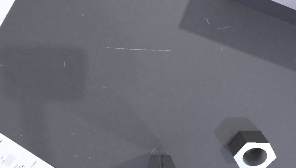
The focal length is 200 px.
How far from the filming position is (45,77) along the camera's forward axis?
0.469 ft

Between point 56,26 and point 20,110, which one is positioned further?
point 20,110

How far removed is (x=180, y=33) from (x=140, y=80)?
4.1cm

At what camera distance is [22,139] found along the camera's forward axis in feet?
0.548

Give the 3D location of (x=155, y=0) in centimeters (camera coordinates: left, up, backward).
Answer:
(-0.5, 4.9, -11.9)

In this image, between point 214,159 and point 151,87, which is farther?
point 214,159

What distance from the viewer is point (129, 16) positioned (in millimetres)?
123

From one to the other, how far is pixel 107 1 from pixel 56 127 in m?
0.105

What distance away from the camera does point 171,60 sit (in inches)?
5.21

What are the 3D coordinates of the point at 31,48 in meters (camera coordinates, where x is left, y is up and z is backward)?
(0.078, 0.024, -0.135)

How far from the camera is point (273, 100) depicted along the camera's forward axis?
139mm

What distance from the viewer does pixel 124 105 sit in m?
0.148

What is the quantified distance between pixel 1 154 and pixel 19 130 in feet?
5.188

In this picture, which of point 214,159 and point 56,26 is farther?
point 214,159

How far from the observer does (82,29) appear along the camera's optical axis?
5.03 inches

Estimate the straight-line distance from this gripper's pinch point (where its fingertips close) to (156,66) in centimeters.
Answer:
7.3

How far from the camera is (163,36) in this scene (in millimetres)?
127

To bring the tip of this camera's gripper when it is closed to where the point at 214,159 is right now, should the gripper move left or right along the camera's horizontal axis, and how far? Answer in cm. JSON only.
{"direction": "right", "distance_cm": 4.4}

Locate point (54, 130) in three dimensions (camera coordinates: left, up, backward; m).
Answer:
(0.075, -0.037, -0.161)

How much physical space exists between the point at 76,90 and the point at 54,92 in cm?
1.7

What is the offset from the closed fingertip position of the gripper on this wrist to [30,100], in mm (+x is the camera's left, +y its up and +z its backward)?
(98, 45, 8)

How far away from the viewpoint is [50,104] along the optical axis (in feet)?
0.498

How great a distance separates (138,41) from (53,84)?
0.230ft

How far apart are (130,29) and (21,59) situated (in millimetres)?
80
